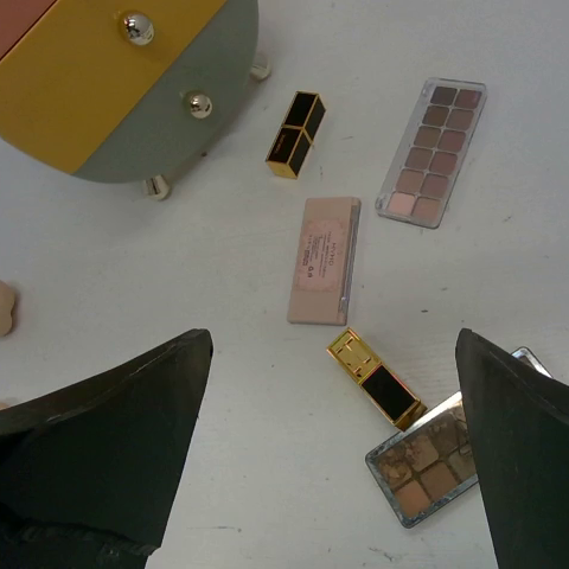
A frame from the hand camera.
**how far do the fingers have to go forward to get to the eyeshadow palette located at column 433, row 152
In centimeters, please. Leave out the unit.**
24.0

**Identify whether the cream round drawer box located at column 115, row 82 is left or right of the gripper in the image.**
left

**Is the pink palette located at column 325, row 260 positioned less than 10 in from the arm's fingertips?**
Yes

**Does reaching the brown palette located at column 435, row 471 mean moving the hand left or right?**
right

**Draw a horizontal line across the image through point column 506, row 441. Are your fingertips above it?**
Yes

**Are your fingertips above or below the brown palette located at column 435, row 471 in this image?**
Above

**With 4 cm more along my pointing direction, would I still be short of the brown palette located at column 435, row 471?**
No

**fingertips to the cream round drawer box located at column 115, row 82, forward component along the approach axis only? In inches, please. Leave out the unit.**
9.5

